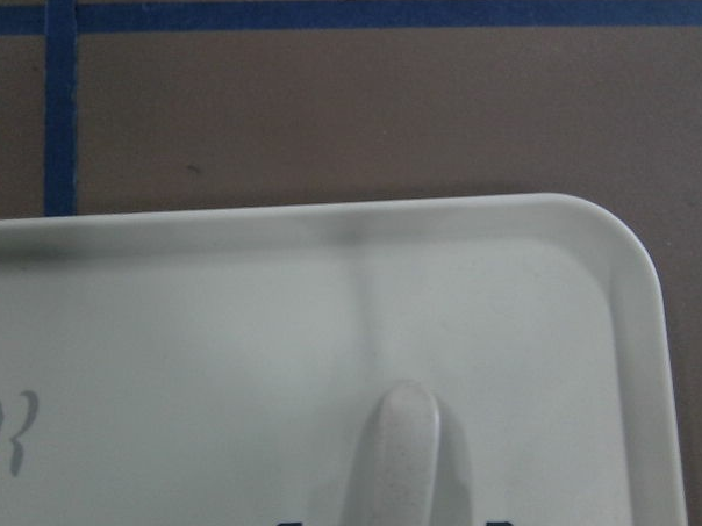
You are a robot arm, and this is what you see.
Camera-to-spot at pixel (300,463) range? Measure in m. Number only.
0.161
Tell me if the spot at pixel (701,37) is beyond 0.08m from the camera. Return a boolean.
true
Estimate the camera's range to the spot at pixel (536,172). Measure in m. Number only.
0.176
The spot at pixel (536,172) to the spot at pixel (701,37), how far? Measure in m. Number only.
0.078
